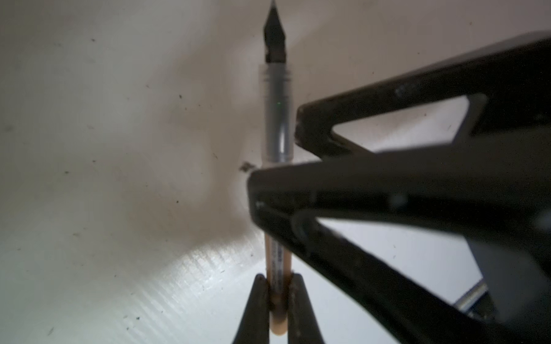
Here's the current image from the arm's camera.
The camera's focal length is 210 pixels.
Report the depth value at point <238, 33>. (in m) 0.099
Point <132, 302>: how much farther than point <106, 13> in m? 0.027
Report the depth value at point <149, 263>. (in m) 0.109
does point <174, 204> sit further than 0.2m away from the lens no
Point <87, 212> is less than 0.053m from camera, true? no
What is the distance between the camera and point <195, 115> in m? 0.101
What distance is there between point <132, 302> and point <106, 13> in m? 0.128
